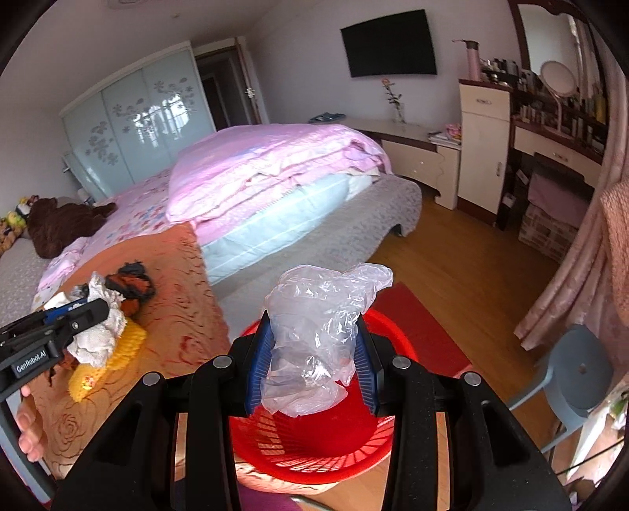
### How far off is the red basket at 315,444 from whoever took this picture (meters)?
Looks like 0.285 meters.

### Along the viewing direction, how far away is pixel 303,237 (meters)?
The depth is 0.901 meters.

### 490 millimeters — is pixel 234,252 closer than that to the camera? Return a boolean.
false

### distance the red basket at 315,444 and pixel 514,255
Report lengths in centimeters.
That's roughly 122.3 centimeters.

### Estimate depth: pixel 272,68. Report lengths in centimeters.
I'd say 278.6 centimeters.

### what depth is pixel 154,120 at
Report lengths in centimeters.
I'd estimate 254.2 centimeters.

